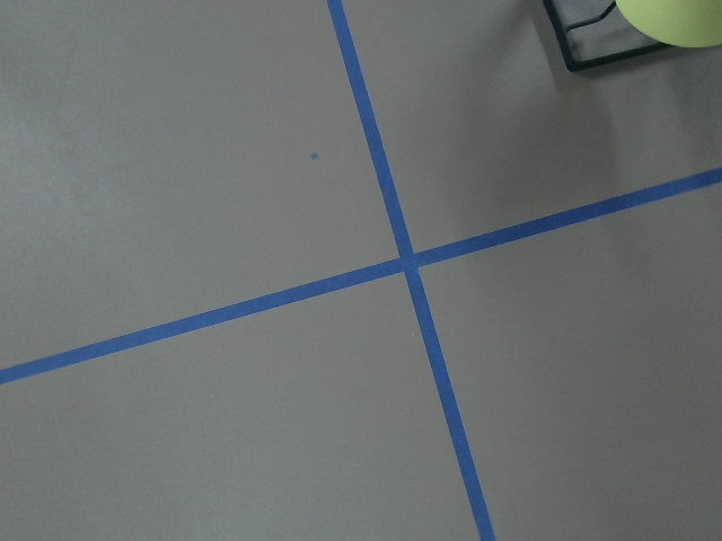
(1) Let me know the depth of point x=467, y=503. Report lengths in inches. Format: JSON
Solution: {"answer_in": 14.2}
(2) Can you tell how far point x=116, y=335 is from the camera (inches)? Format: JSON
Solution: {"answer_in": 14.9}
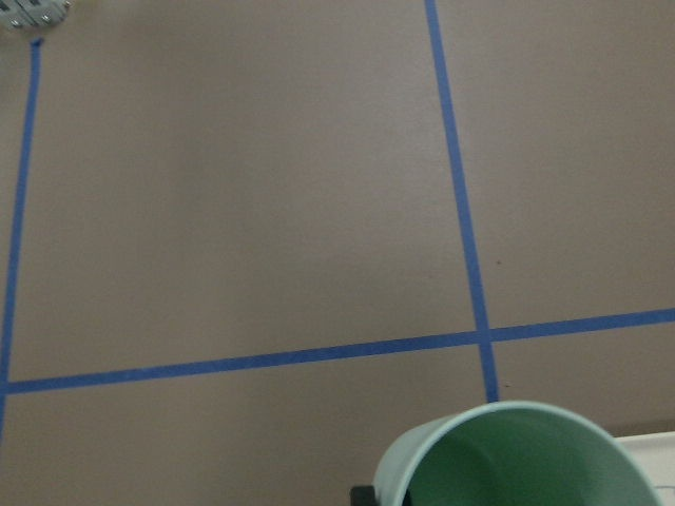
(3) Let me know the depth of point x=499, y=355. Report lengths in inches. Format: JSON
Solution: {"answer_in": 14.5}
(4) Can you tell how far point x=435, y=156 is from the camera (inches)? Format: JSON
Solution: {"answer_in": 16.6}
